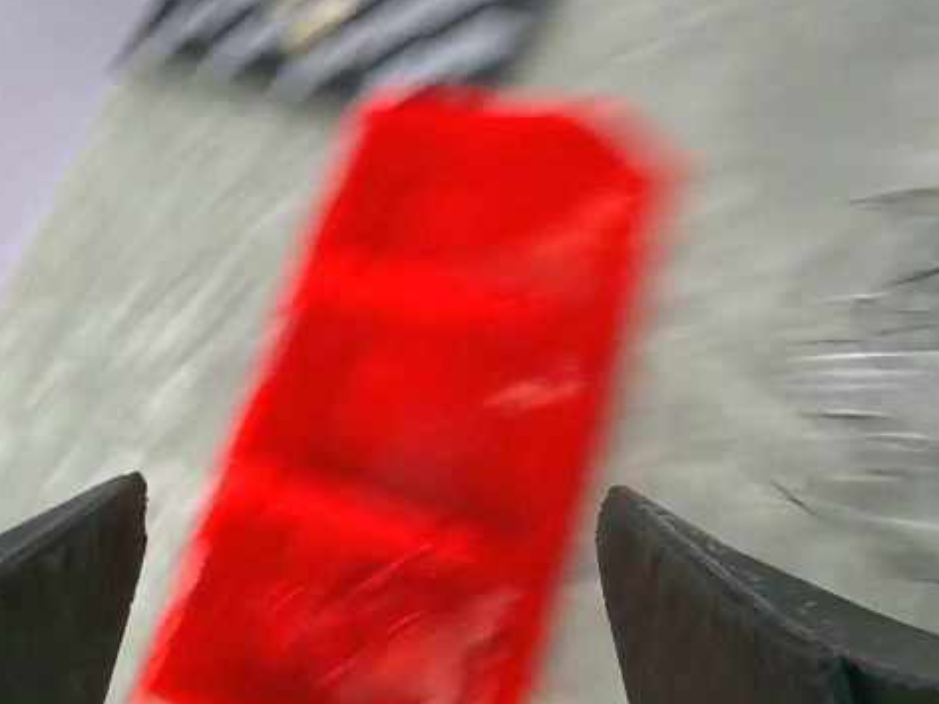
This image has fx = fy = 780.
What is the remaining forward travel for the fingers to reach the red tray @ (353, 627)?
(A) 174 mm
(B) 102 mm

B

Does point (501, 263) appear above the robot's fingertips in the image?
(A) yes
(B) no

A

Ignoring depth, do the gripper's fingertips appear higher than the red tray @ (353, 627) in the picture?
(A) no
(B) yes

B

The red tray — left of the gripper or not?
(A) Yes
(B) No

A

